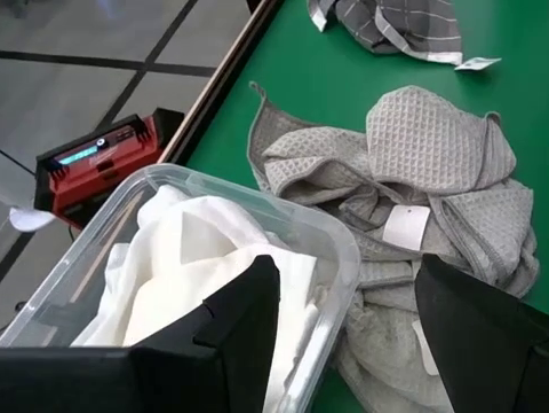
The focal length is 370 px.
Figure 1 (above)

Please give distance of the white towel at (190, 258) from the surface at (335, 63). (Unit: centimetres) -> ~38.9 cm
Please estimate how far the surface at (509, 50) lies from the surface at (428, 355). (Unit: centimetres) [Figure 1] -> ~39.8 cm
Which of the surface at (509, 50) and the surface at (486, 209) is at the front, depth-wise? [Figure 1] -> the surface at (486, 209)
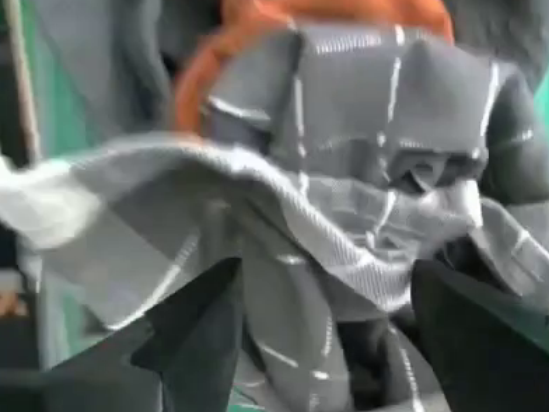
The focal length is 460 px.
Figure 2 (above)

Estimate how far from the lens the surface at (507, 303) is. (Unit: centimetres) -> ~7.9 cm
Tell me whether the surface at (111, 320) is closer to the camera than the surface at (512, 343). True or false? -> false
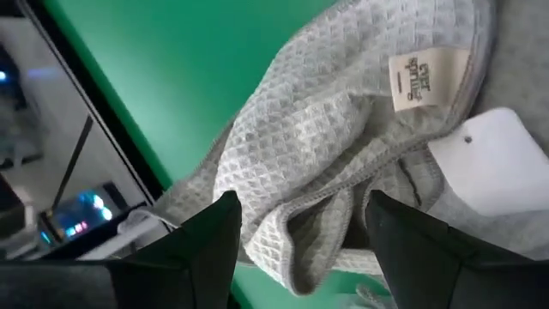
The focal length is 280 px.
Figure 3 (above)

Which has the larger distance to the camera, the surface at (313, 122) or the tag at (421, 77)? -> the surface at (313, 122)
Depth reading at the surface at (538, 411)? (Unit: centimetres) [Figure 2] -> ~6.4 cm
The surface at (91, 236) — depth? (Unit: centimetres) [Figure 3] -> ~138.7 cm
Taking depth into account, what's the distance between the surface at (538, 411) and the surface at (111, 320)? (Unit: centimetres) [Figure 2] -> ~11.8 cm
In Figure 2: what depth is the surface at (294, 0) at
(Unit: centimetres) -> ~12.7 cm
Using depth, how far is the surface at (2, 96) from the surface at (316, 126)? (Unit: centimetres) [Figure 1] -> ~273.5 cm
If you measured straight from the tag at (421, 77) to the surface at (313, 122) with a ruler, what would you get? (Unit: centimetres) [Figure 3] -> ~5.2 cm
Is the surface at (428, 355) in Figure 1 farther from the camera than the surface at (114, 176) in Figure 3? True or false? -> false
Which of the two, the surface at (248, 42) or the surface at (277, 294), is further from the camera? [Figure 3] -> the surface at (277, 294)
